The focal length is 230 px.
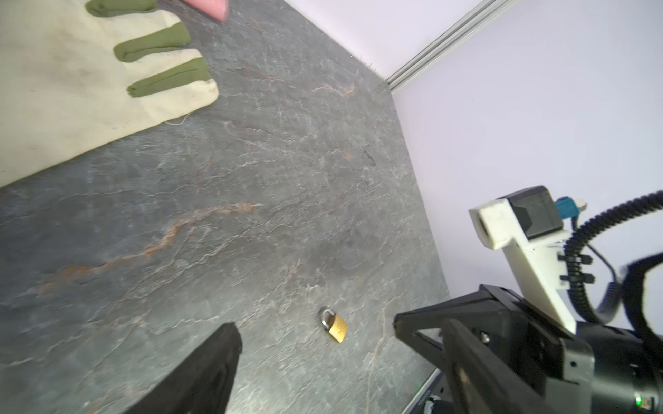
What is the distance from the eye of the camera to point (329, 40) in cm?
54.8

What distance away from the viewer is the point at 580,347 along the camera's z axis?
0.13 meters

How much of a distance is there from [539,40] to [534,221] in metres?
0.65

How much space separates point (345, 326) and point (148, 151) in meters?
0.29

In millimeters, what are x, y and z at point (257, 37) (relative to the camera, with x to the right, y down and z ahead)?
(-126, -249, 373)

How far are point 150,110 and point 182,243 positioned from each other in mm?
123

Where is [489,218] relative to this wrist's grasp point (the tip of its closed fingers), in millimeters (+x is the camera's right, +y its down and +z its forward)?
(111, -41, 73)

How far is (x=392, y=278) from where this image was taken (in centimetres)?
43.7

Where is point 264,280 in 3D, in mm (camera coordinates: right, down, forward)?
(-80, 81, 261)

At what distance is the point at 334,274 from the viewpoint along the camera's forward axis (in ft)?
1.11

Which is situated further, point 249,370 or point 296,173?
point 296,173

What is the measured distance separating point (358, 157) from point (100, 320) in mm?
417

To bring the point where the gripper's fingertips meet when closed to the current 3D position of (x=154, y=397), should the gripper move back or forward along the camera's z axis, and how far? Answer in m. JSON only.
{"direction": "back", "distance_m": 0.034}

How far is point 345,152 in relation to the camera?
456 mm

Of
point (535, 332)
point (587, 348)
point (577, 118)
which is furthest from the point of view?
point (577, 118)

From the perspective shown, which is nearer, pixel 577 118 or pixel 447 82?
pixel 577 118

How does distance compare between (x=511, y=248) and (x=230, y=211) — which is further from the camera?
(x=230, y=211)

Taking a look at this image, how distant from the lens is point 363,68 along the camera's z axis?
0.64 metres

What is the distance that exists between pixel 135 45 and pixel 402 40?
2.120 feet

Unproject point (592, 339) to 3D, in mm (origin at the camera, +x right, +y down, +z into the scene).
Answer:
(166, 82, 150)

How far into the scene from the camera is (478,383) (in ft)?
0.23

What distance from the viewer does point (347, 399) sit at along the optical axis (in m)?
0.29

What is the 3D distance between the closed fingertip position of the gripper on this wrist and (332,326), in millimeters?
222

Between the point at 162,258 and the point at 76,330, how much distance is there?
63mm

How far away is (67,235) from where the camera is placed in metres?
0.17

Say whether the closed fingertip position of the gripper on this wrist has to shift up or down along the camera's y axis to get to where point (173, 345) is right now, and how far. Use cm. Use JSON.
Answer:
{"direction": "down", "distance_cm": 5.8}

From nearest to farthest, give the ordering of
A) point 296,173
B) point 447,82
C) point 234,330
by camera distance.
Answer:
point 234,330, point 296,173, point 447,82
